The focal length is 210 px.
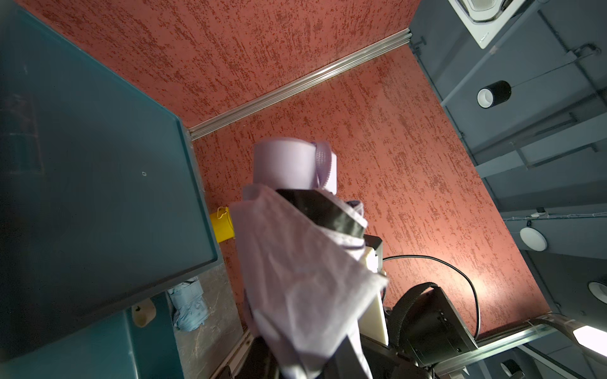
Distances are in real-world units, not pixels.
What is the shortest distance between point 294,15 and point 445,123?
630 millimetres

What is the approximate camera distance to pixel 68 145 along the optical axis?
0.14 meters

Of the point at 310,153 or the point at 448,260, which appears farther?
the point at 448,260

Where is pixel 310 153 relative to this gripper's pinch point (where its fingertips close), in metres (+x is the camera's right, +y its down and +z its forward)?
(0.004, -0.064, -0.007)

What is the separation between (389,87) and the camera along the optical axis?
2.750 ft

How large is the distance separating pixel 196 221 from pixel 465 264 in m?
0.84

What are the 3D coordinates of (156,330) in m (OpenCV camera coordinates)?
(-0.196, 0.181, 0.289)

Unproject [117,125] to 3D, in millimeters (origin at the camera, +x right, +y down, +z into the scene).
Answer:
(-165, -52, 190)

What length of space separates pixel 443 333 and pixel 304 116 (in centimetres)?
77.8

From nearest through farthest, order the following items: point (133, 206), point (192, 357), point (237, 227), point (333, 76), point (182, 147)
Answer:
1. point (237, 227)
2. point (133, 206)
3. point (182, 147)
4. point (192, 357)
5. point (333, 76)

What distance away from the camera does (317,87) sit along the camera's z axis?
2.871ft

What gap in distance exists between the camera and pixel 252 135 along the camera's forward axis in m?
0.88

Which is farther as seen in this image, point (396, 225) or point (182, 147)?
point (396, 225)

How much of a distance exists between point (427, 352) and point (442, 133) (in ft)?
2.54

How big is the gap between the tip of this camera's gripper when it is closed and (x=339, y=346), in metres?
0.03

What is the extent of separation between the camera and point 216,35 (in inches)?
22.57

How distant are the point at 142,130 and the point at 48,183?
113 mm

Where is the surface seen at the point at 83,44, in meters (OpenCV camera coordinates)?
(-0.494, -0.305, 0.482)

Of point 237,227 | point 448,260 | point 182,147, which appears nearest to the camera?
point 237,227

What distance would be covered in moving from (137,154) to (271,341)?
21.5cm

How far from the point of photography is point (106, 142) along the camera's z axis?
17.3cm

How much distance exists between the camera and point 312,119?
85.7 cm

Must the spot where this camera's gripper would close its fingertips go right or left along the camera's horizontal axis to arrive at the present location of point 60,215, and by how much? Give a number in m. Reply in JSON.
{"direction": "left", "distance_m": 0.141}

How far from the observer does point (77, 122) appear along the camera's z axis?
15.5cm

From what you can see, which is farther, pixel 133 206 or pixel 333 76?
pixel 333 76

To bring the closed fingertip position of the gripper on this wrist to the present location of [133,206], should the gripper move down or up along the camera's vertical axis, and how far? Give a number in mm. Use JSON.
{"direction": "up", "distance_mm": 36}

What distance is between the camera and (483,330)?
679 mm
